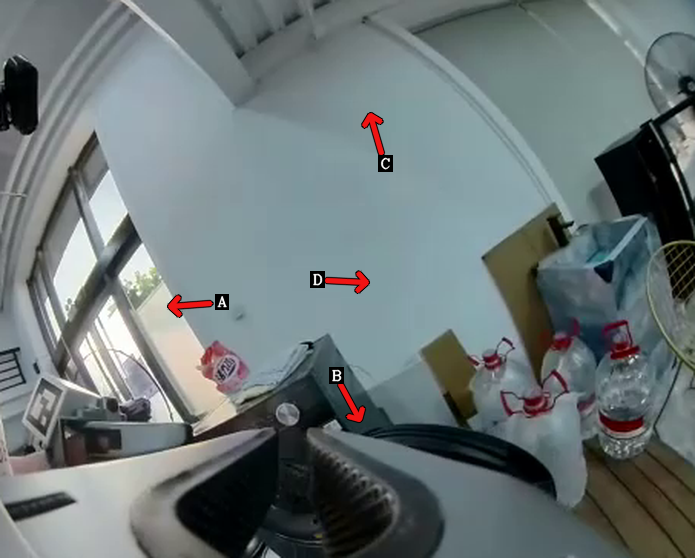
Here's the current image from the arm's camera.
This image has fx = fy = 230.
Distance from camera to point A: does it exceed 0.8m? Yes
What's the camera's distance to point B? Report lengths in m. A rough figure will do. About 0.7m
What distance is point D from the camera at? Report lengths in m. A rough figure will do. About 1.3m
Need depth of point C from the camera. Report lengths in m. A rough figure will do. About 1.3m
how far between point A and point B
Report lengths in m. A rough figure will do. About 1.9m
